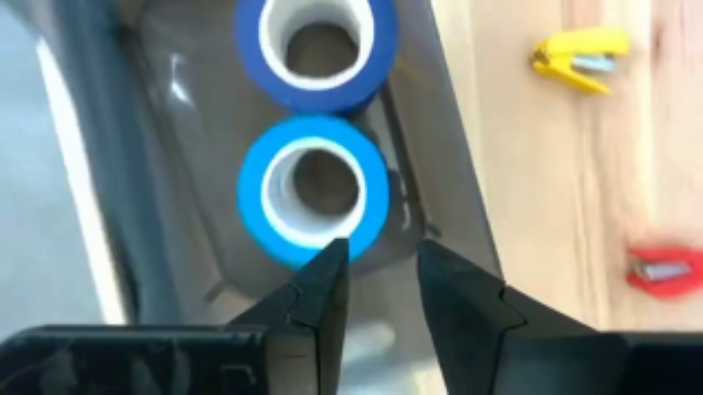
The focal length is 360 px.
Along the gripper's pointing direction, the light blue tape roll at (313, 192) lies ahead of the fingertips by nine centimetres.
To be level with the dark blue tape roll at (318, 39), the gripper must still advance ten centimetres.
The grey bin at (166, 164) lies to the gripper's left.
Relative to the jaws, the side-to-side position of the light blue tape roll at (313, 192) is three centimetres left.
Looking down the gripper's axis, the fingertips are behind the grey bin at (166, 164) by nine centimetres.
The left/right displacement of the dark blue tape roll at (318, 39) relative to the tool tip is three centimetres left.
